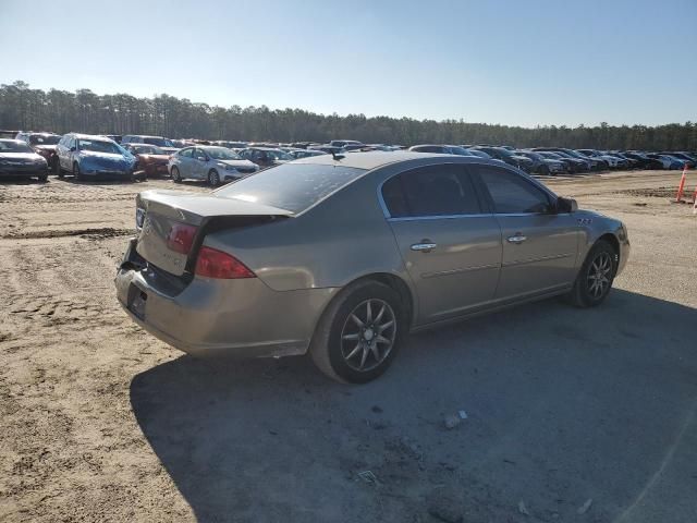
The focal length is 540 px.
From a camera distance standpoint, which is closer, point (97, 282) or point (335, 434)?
point (335, 434)

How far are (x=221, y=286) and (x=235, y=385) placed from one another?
0.91m

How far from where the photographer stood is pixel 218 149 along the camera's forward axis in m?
22.1

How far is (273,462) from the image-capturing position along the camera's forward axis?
2.90 meters

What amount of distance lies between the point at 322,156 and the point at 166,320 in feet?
7.20

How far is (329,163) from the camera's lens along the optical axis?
177 inches

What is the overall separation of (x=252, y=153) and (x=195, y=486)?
2350 centimetres

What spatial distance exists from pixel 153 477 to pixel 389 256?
2011mm

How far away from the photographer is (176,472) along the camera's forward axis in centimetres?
278

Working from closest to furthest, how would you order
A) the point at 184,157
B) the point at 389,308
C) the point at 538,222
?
the point at 389,308 < the point at 538,222 < the point at 184,157

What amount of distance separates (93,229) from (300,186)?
22.1ft

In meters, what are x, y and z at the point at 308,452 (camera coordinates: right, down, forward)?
(-0.22, 1.06, 3.00)

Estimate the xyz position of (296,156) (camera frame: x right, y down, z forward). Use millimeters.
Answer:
(-2534, -5149, 26391)

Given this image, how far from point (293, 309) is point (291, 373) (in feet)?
2.57

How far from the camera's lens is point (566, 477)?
2852 mm

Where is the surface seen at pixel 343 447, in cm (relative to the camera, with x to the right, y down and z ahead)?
(-3, 105, 306)

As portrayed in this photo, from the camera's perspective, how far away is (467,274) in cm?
434

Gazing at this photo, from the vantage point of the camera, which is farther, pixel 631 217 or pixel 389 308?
pixel 631 217

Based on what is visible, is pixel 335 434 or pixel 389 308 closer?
pixel 335 434

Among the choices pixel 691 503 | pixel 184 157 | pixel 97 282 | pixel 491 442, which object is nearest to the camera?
pixel 691 503

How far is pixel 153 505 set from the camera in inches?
99.5

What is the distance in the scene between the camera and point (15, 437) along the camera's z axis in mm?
3008

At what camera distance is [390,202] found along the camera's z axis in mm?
4004
